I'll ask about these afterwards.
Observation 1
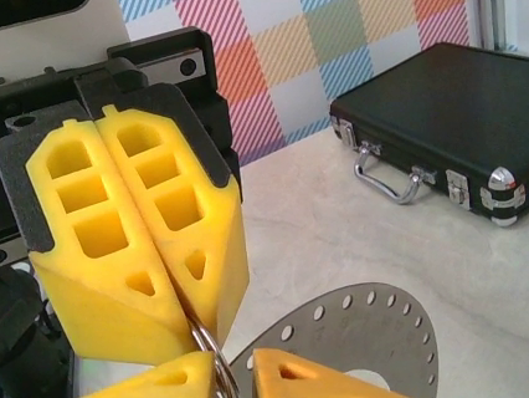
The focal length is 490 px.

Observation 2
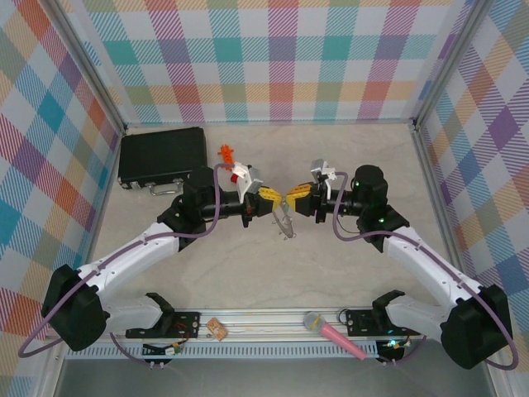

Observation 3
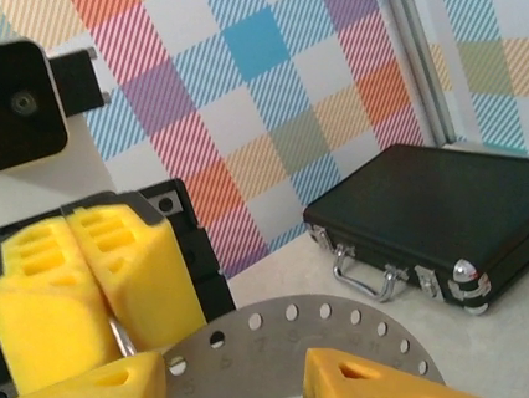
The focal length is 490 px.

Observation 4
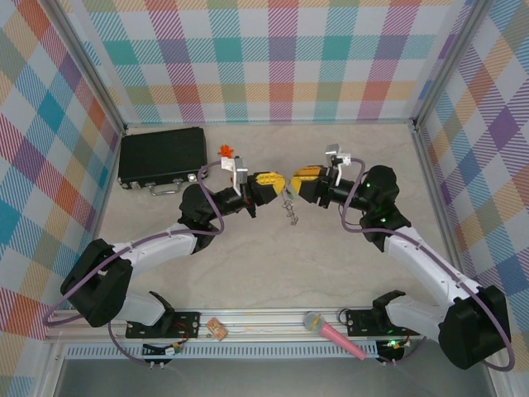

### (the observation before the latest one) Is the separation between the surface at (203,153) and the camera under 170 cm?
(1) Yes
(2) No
1

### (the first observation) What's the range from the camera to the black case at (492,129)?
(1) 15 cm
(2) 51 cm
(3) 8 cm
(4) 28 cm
2

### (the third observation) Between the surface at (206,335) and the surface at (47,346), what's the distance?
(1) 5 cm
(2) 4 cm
2

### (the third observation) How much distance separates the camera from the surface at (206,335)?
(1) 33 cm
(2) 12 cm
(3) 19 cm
2

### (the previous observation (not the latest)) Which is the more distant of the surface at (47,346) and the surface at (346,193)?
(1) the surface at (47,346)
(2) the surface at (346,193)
2

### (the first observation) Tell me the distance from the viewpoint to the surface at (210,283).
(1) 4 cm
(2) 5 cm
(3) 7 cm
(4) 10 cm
4

